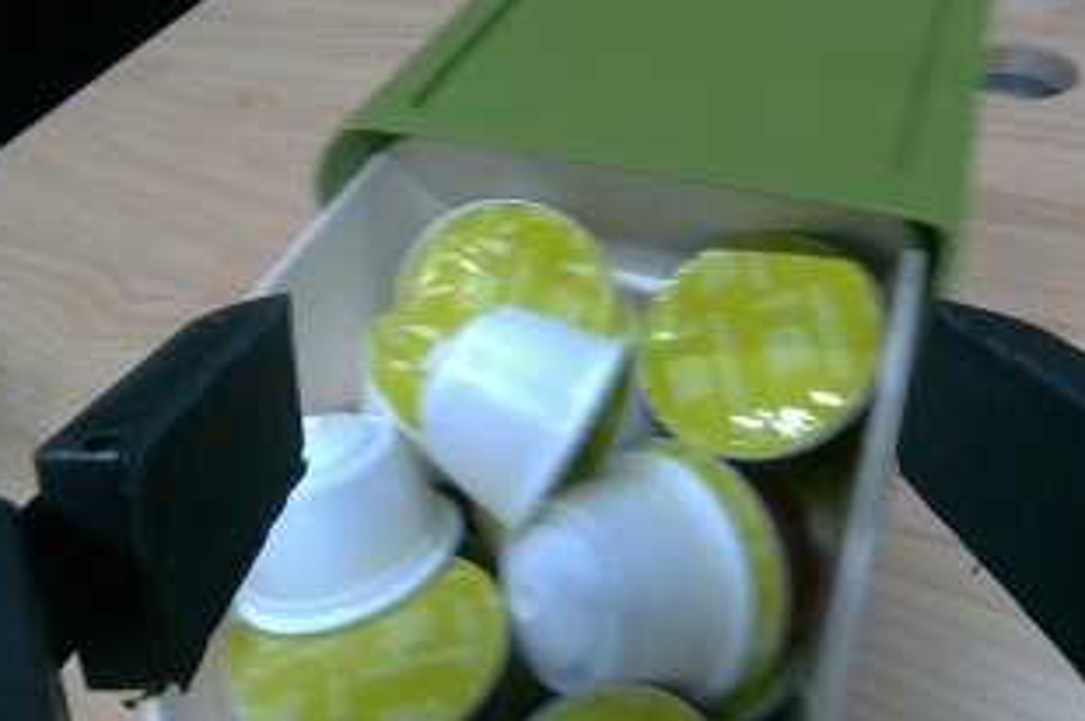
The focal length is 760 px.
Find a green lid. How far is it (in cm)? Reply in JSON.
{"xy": [740, 57], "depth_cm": 18.9}
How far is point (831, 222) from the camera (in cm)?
16.1
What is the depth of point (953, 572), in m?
0.218
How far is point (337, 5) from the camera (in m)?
0.544
